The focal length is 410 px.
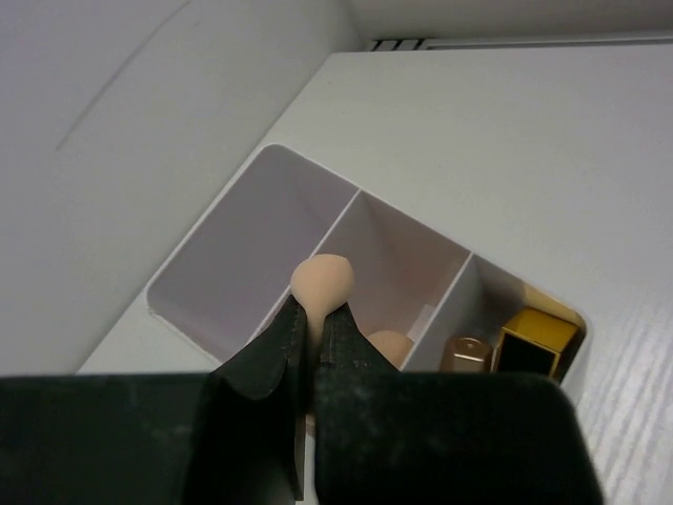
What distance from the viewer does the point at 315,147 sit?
40.9 centimetres

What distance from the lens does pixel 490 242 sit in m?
0.27

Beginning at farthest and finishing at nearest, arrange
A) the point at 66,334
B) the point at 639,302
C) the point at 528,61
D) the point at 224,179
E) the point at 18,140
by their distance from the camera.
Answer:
the point at 224,179 → the point at 66,334 → the point at 528,61 → the point at 18,140 → the point at 639,302

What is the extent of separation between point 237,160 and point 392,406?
17.60 inches

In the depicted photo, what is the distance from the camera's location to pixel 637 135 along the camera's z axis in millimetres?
267

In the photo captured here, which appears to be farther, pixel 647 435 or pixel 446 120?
pixel 446 120

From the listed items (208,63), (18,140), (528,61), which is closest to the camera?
(18,140)

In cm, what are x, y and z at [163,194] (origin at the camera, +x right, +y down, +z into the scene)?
(-17.3, -5.8, 40.1)

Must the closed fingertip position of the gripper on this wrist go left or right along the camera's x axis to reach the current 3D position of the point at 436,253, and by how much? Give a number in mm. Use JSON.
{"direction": "right", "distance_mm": 50}

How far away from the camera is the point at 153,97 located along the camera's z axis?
36.8 cm

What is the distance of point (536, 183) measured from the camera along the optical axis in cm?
28.0

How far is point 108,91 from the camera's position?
34.2cm

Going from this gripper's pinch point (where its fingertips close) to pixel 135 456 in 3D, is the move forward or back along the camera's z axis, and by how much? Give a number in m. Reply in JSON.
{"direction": "back", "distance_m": 0.119}

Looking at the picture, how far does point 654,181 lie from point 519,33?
23.9 centimetres

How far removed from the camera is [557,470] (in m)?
0.03

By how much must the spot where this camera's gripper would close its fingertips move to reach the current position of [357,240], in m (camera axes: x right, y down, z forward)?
(0.014, -0.024, 0.040)

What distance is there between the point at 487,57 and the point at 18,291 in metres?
0.45

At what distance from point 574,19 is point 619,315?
0.968ft

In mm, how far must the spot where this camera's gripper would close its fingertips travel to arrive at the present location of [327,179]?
67

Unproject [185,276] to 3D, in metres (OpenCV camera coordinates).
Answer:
(-0.069, 0.010, 0.184)

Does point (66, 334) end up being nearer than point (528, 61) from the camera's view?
No

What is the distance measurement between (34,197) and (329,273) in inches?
12.09

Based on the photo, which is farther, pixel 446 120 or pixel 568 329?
pixel 446 120

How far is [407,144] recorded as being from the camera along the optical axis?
35.6 cm

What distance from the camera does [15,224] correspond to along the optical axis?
32.1 cm

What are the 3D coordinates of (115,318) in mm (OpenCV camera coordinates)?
(-220, 64, 399)

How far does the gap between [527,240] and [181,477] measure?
0.26m
